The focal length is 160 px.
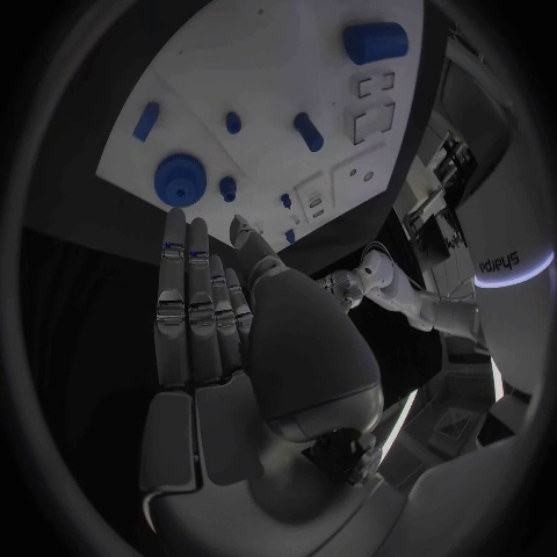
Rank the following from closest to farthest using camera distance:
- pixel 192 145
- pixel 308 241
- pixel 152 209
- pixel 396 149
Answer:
1. pixel 192 145
2. pixel 152 209
3. pixel 396 149
4. pixel 308 241

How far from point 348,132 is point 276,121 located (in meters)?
0.110

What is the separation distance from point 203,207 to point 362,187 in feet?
1.012

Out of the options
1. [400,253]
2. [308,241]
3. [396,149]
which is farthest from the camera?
[400,253]

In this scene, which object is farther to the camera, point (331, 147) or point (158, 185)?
point (331, 147)

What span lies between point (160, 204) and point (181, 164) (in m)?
0.068

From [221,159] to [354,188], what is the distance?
25.8 centimetres

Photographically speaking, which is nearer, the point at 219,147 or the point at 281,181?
the point at 219,147

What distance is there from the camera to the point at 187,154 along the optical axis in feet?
0.431

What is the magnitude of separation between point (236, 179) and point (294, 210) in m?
0.138

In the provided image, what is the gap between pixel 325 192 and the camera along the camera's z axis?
263 millimetres

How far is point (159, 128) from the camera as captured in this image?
9.7cm

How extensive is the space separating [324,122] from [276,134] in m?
0.068

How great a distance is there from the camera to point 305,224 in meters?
0.349

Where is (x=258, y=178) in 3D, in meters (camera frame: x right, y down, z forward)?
(-0.023, -0.111, 0.199)

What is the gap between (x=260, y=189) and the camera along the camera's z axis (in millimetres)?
220

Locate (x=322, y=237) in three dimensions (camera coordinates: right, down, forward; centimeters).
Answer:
(14.0, -9.5, 44.5)

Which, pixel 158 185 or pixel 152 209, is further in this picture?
pixel 152 209

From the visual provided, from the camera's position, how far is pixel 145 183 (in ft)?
0.433

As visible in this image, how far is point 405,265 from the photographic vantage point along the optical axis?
3.954 ft

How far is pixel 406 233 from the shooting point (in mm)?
1239

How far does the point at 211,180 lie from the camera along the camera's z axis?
17.4 centimetres

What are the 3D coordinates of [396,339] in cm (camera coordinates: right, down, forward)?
(106.2, 43.6, 107.9)
